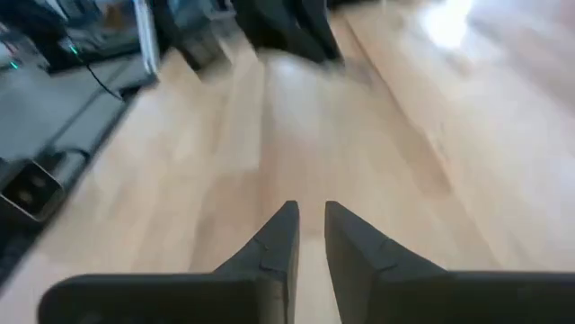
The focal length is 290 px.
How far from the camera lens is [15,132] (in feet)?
7.71

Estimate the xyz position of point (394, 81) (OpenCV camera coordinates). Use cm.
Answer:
(11.9, -8.9, 31.4)

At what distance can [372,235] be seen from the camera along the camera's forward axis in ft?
0.25

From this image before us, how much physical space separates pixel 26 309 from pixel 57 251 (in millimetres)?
45

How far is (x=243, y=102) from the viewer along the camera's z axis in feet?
1.15

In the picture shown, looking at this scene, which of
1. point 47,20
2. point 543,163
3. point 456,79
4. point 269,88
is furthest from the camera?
point 47,20

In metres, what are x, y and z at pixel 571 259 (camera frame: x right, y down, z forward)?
(0.152, 0.051, 0.153)

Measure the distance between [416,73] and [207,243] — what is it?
0.28m

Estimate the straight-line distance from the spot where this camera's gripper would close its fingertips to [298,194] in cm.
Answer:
11.7

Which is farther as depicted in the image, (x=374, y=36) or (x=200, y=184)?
(x=374, y=36)

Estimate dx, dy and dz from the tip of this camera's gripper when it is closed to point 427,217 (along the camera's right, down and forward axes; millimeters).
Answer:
(82, 16, 80)

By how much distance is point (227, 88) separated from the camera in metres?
0.39

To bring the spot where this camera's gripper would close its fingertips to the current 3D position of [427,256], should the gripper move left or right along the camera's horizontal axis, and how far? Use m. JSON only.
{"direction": "right", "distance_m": 0.073}

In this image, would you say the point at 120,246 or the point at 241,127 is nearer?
the point at 120,246

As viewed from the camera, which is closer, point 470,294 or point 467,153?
point 470,294

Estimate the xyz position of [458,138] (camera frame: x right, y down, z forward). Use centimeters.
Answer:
(14.0, -2.1, 23.3)

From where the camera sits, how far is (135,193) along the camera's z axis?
26.8cm

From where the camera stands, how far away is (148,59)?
503 millimetres

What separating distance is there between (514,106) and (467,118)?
40mm

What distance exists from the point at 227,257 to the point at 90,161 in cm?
23.1

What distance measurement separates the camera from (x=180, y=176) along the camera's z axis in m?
0.27

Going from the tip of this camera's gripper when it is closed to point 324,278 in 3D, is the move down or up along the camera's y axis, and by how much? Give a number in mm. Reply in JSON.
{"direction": "down", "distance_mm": 50}

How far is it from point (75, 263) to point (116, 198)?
0.06 m

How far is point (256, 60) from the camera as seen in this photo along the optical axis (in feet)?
1.43

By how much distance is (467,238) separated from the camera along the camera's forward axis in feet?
0.57

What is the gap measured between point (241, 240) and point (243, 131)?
132mm

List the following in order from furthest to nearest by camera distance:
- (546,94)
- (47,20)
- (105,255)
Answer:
(47,20), (546,94), (105,255)
